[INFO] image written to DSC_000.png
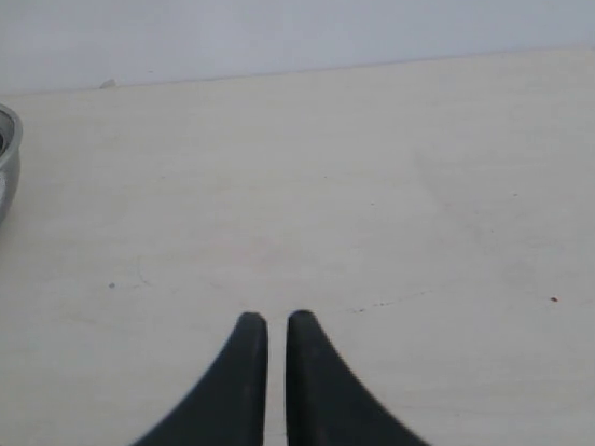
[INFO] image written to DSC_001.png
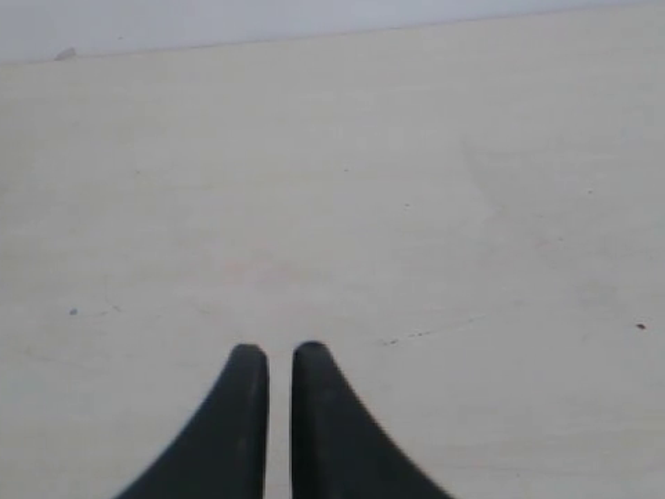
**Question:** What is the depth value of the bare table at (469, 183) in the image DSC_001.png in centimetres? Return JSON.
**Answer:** {"result_cm": 45.5}

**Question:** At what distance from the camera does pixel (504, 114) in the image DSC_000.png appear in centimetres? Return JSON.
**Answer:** {"result_cm": 54.3}

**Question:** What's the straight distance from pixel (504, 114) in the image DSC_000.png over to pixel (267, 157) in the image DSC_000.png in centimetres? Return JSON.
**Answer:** {"result_cm": 24.4}

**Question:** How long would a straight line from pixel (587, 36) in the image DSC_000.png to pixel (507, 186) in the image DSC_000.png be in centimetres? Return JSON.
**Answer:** {"result_cm": 34.5}

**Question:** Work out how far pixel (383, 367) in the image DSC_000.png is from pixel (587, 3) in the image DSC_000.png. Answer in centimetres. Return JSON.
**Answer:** {"result_cm": 55.2}

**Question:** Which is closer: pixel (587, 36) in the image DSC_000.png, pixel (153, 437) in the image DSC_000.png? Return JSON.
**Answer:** {"result": "pixel (153, 437) in the image DSC_000.png"}

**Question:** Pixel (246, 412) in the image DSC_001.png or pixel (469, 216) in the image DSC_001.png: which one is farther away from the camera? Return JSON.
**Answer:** {"result": "pixel (469, 216) in the image DSC_001.png"}

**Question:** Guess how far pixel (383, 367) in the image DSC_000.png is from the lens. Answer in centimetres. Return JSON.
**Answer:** {"result_cm": 31.3}

